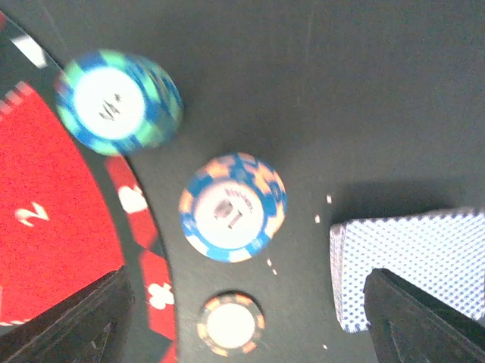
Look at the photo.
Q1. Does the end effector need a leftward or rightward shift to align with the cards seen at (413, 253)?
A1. Right.

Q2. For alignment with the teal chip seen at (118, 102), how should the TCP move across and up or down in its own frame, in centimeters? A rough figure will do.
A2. 5 centimeters to the left, 5 centimeters up.

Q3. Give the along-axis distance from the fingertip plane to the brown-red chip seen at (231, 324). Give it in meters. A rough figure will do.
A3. About 0.05 meters.

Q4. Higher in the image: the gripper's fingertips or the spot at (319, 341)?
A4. The gripper's fingertips.

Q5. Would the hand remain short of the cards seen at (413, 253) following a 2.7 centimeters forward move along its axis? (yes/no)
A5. Yes.

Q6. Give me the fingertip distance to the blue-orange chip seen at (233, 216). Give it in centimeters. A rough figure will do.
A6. About 3 centimeters.

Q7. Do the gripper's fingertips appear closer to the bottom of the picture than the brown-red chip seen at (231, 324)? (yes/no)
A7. No.

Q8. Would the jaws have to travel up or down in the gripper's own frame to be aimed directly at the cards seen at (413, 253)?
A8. Down.

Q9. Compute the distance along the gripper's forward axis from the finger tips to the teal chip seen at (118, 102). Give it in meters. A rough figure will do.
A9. About 0.05 meters.

